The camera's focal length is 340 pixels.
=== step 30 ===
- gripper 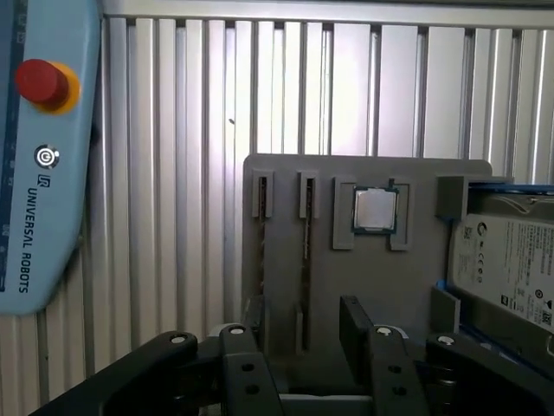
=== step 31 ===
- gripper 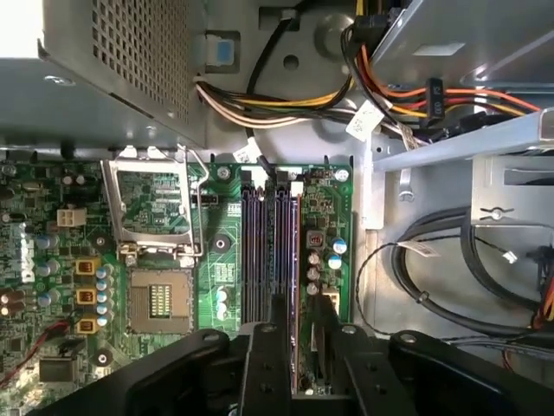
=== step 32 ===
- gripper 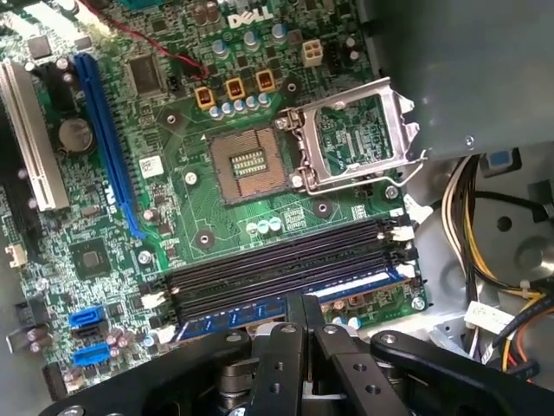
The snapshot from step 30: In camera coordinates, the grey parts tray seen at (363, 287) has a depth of 28.6 centimeters.
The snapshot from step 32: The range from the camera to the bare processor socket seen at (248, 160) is 20.8 centimeters.
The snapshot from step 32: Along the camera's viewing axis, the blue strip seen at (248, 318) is 19.3 centimeters out.
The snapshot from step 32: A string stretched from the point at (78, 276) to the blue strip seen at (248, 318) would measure 11.1 centimeters.
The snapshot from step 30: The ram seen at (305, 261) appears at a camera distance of 28.2 centimeters.
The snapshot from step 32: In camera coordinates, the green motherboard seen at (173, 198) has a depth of 21.0 centimeters.
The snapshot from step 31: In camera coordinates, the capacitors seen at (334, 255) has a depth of 20.7 centimeters.
